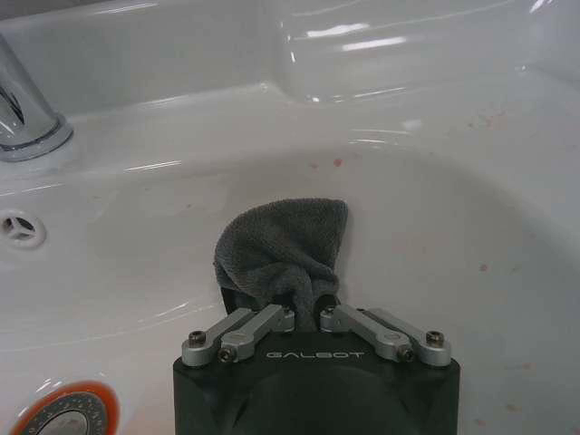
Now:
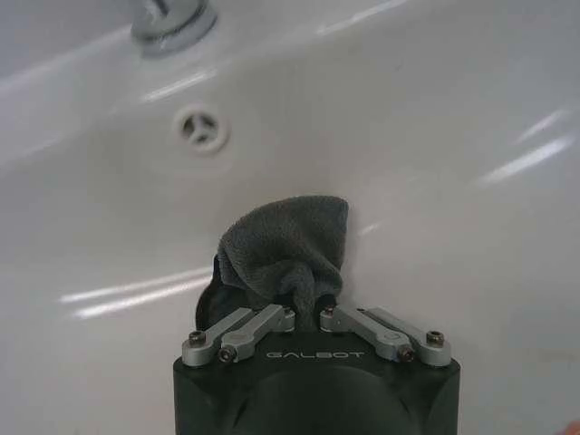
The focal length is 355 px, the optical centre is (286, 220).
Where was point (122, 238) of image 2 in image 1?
out of view
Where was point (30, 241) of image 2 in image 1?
out of view
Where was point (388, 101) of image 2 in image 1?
[202, 225]
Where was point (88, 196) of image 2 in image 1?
out of view
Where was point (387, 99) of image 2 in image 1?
[201, 223]
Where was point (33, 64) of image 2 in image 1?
out of view
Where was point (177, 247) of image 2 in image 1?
[15, 321]
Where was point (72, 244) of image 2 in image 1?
out of view
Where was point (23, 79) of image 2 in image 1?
out of view
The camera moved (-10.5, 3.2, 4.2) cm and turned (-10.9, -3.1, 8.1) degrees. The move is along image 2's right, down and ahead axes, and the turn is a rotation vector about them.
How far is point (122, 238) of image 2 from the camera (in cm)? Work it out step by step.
Match in image 1: out of view, so can't triangulate
Depth by eye ≈ 24.6 cm
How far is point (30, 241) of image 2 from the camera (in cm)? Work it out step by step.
Match in image 1: out of view, so can't triangulate
Depth by eye ≈ 24.4 cm
